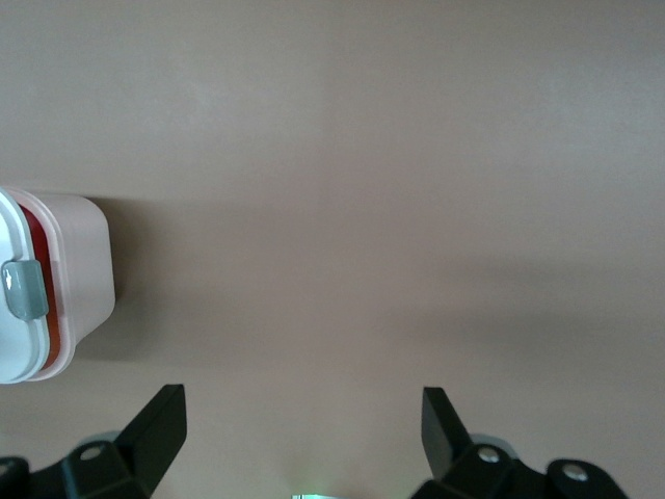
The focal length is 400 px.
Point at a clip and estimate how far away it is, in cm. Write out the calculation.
Pixel: (23, 292)
Edges: (18, 259), (30, 319)
Size in the image = √((30 - 18)² + (319 - 259)²) = 61 px
True size ≈ 6.5 cm
Distance = focal length × true size / size in the image = 400 × 6.5 / 61 = 42.6 cm
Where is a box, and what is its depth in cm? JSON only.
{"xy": [78, 261], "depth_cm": 49.0}
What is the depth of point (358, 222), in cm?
56.4
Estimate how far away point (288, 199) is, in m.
0.563
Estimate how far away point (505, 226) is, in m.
0.553
